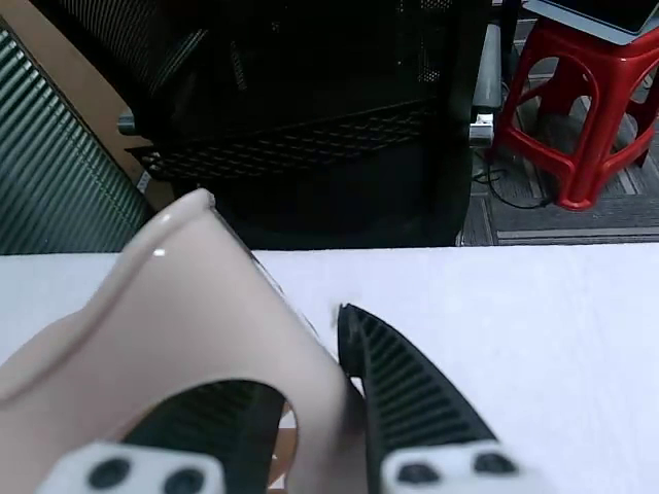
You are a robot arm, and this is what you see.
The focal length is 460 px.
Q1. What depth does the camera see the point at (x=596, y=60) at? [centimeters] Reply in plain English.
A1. The camera is separated from the point at (x=596, y=60) by 102.0 centimeters.

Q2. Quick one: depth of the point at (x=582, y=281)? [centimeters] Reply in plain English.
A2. The scene depth at the point at (x=582, y=281) is 29.6 centimeters.

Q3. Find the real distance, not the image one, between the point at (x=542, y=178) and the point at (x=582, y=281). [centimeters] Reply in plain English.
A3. The point at (x=542, y=178) and the point at (x=582, y=281) are 123.0 centimeters apart.

